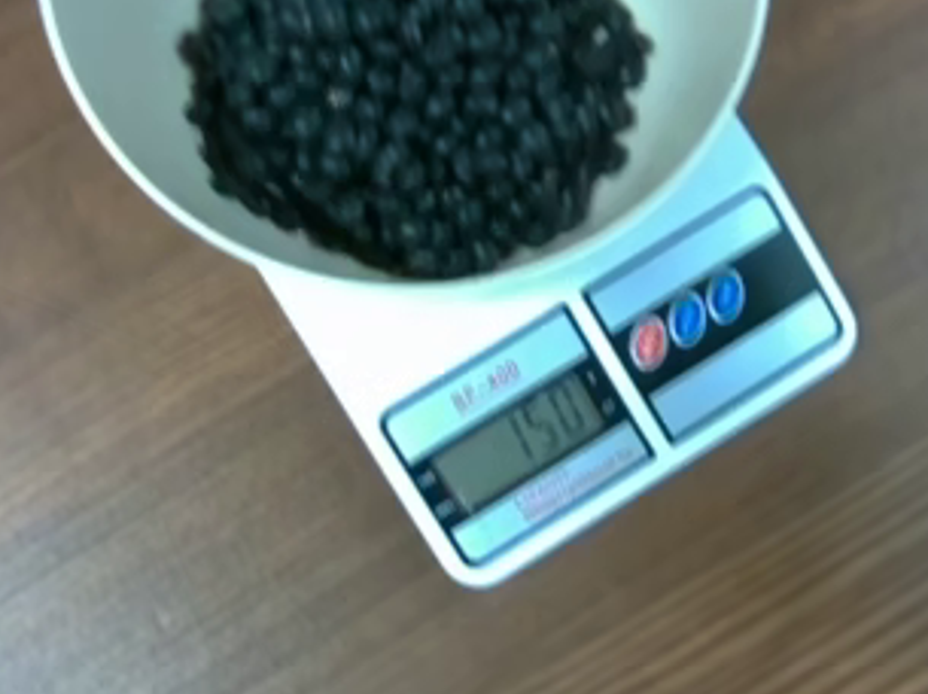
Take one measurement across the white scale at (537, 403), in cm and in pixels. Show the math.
Actual span ≈ 15.1 cm
Opposite edges: (366, 439), (779, 187)
Span in pixels = √((779 − 366)² + (439 − 187)²) = 484 px
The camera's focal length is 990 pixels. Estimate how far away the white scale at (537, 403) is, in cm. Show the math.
Depth = focal length × actual span / span in pixels = 990 × 15.1 / 484 = 30.9 cm
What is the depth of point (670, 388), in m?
0.309
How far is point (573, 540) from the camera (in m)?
0.322
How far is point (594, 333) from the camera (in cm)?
30.5
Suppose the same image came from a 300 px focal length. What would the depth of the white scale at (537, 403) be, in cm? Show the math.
Depth = focal length × actual span / span in pixels = 300 × 15.1 / 484 = 9.4 cm
